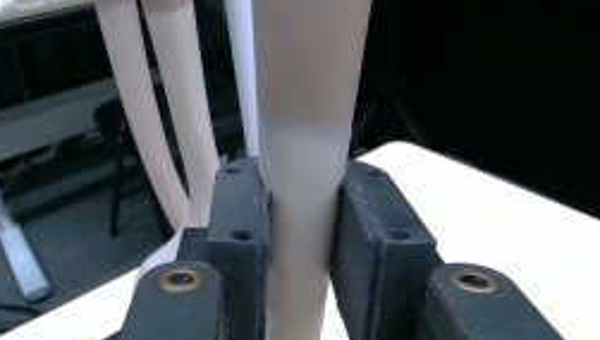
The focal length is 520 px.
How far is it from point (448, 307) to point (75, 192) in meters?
1.970

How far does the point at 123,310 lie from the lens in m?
0.455

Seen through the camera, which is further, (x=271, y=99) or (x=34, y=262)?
(x=34, y=262)

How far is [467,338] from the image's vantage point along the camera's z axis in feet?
0.212

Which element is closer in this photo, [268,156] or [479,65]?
[268,156]

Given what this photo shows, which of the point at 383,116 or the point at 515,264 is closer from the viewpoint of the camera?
the point at 515,264

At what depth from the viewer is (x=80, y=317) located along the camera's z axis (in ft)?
1.469

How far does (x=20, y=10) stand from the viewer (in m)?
1.035

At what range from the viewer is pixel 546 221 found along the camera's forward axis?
55.0 cm

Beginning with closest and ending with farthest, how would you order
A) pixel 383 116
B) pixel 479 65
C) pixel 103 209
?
1. pixel 479 65
2. pixel 383 116
3. pixel 103 209

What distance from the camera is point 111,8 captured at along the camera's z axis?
172 millimetres

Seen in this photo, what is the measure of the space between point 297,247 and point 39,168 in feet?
7.111

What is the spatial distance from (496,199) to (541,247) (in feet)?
0.286

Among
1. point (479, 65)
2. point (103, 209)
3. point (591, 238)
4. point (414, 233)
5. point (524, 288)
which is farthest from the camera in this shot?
point (103, 209)

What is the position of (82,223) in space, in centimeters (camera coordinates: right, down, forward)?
(-73.0, 18.0, 168.1)

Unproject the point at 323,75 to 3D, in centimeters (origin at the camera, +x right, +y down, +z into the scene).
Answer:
(0.4, -1.5, 8.4)

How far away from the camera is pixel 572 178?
1301 mm

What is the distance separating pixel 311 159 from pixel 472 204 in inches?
20.57

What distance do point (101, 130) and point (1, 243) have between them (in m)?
0.583

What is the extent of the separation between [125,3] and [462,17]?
1365 mm

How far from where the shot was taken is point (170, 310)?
0.216 ft

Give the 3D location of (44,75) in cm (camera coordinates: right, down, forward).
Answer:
(-86.1, -31.7, 170.6)

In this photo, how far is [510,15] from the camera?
4.280 feet
